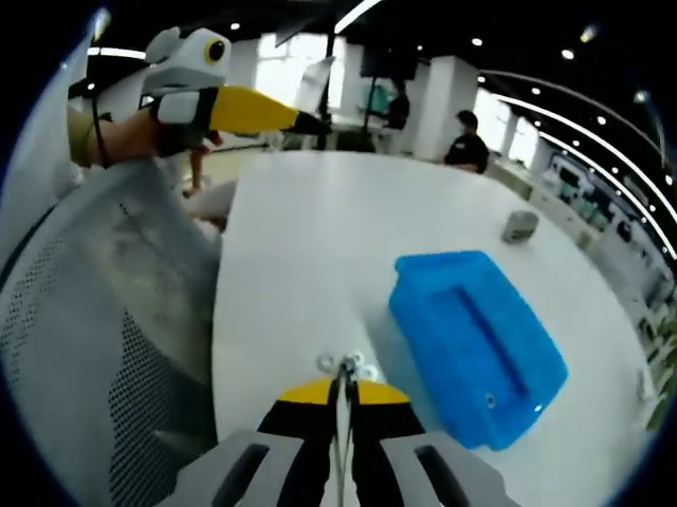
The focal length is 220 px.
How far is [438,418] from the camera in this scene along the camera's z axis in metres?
0.133

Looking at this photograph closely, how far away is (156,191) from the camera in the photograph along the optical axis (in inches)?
6.07

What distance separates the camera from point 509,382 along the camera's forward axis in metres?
0.151

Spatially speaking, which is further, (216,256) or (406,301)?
(216,256)

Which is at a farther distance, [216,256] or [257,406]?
[216,256]

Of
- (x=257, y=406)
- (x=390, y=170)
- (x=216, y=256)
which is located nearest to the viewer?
(x=257, y=406)

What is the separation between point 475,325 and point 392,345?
9.9 cm

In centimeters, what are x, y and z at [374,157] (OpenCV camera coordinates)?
(11.2, -37.6, 67.4)

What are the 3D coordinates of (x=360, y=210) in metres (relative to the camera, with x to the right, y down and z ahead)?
(0.031, -0.098, 0.356)

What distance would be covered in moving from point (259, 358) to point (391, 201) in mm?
356

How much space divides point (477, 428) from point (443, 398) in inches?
1.56

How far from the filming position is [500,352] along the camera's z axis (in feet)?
0.574

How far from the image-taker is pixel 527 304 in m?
0.158

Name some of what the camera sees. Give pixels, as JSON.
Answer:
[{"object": "tweezers", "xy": [341, 423]}, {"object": "loose washers", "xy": [351, 365]}]

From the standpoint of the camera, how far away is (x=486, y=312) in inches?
8.08

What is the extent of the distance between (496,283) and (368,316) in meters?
0.140

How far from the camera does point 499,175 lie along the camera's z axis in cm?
226.5

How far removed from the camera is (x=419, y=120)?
11.053 feet
